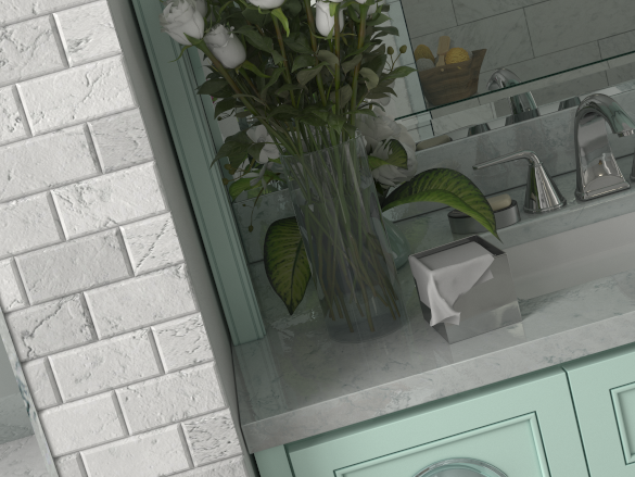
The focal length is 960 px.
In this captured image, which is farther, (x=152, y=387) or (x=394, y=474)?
(x=394, y=474)

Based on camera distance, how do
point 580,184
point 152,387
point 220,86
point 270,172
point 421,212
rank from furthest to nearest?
point 421,212 > point 580,184 > point 270,172 > point 220,86 > point 152,387

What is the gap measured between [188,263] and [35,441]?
39 centimetres

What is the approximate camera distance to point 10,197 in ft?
3.74

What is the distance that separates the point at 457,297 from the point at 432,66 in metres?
0.74

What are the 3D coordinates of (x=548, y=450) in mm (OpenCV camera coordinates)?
(325, 296, 1407)

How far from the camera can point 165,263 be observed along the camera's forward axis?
119 cm

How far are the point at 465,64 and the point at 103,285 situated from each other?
106 cm

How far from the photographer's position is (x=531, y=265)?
1857 mm

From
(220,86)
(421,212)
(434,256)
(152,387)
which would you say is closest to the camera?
(152,387)

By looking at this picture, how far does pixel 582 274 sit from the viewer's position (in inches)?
71.5

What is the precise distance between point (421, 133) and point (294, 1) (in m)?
0.70

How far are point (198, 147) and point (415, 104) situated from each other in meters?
0.63

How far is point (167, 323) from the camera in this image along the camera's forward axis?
47.6 inches

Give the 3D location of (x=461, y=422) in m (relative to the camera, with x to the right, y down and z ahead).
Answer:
(0.20, 0.25, 1.38)

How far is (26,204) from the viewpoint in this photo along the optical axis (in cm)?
114

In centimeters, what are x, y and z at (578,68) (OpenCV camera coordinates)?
(54, -35, 200)

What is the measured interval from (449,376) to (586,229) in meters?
0.63

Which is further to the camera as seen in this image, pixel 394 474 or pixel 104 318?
pixel 394 474

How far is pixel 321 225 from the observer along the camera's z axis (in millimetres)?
1440

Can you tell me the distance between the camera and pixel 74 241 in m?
1.17

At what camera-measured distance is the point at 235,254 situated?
1569mm

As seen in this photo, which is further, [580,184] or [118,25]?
[580,184]
